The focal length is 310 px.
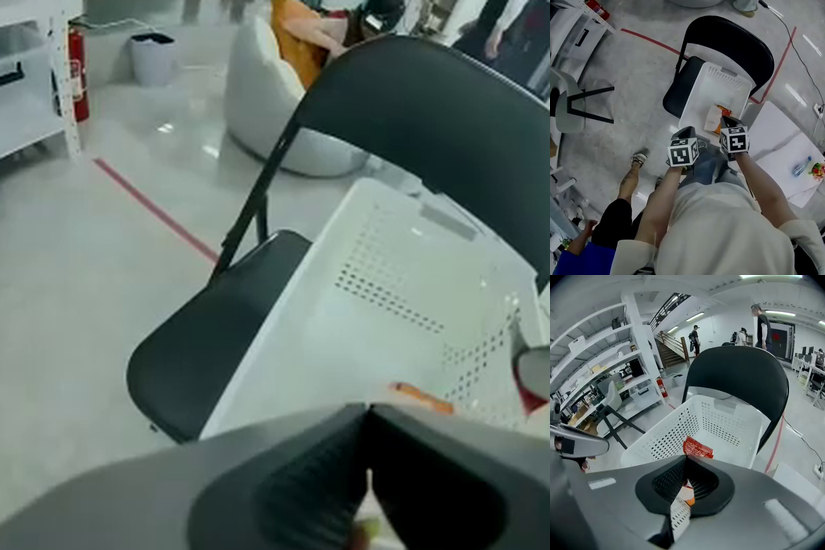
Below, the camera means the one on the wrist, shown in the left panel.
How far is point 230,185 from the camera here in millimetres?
1253

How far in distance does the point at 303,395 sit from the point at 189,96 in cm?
181.8

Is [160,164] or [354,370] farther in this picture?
[160,164]

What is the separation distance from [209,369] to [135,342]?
1.671 feet

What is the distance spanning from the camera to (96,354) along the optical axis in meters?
0.786

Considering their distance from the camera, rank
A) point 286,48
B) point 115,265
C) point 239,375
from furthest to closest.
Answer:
point 286,48
point 115,265
point 239,375

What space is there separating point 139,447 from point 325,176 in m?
1.234

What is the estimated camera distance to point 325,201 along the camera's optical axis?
51.63 inches

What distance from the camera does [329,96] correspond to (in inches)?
15.29

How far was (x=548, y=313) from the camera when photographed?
3.668 feet

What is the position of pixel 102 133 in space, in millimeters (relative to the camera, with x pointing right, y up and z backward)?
(-811, 613, -1321)

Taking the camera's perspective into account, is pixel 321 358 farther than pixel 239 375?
Yes

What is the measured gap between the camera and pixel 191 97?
165.3 cm

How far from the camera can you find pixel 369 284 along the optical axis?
455 mm

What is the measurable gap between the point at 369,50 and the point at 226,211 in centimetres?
87.0

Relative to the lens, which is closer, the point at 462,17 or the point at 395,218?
the point at 395,218

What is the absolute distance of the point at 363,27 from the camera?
1.126m

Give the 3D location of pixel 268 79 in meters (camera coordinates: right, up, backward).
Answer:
(-0.059, 0.723, -1.056)

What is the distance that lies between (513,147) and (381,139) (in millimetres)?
181

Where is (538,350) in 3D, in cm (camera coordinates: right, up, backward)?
(15.8, -5.2, -14.6)

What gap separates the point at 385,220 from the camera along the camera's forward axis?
37.6 centimetres

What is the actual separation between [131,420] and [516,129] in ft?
3.056

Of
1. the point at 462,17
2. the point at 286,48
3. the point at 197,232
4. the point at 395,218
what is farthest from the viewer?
the point at 462,17
